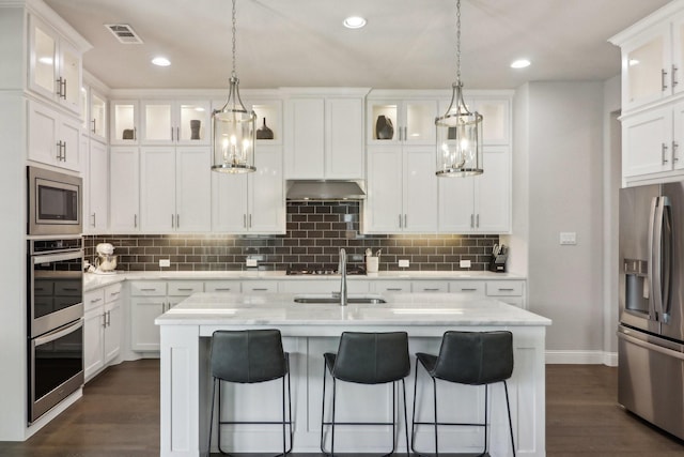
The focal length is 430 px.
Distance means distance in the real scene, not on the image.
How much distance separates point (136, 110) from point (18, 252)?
2.56 m

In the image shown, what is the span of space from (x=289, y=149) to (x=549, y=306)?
10.9 ft

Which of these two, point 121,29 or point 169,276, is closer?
point 121,29

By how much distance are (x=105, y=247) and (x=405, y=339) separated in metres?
3.93

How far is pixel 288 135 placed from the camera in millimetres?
4883

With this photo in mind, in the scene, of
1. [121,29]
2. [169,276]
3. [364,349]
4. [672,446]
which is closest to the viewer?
[364,349]

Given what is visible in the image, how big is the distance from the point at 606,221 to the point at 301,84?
3572 mm

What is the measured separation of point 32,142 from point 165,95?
2151 millimetres

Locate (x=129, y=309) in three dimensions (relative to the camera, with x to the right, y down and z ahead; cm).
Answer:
(-228, 87, 462)

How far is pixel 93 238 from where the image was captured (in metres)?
5.09

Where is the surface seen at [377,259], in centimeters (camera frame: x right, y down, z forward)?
(43, 37, 512)

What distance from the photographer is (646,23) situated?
3.22m

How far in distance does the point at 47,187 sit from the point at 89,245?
2148 mm

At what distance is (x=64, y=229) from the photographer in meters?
3.30

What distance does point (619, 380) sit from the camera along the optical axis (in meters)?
3.43

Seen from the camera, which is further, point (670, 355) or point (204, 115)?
point (204, 115)

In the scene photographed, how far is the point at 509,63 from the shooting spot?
13.5 ft

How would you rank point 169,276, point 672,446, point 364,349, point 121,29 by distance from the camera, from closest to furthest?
point 364,349, point 672,446, point 121,29, point 169,276

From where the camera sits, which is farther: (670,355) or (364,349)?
(670,355)

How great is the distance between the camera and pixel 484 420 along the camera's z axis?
269cm

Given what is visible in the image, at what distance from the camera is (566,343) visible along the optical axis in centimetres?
459

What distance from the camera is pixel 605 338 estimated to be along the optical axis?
4.56 m

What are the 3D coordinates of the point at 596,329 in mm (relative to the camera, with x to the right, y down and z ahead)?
(2709, 1068, 4574)
